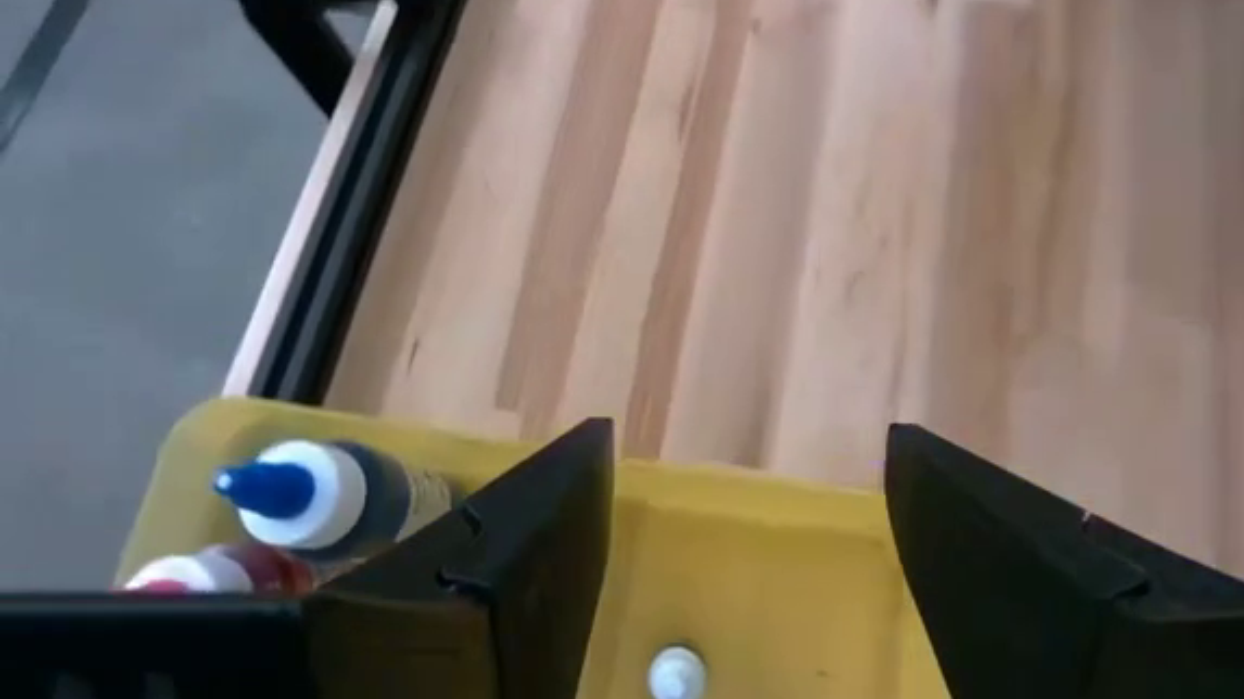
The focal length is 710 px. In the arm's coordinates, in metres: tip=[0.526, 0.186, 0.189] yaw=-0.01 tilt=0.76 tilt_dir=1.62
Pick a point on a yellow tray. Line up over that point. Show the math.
Yellow tray: at (754, 572)
Spot straight below the gripper: (756, 567)
Error right in the image ≈ -0.001 m
Error up in the image ≈ -0.002 m
Image right, in the arm's axes = (cos(yaw), sin(yaw)) = (cos(-0.01), sin(-0.01)) = (1.000, -0.010)
Image up, in the arm's axes = (-sin(yaw), cos(yaw)) = (0.010, 1.000)
Move = error right × image right + error up × image up = -0.001 × (1.000, -0.010) + (-0.002) × (0.010, 1.000) = (-0.001, -0.002) m
New position = tip + move = (0.526, 0.186) + (-0.001, -0.002) = (0.525, 0.184) m
Length of the move = √((-0.001)² + (-0.002)²) = 0.002 m
Lined up already (within 0.02 m)? 0.002 < 0.02, so yes
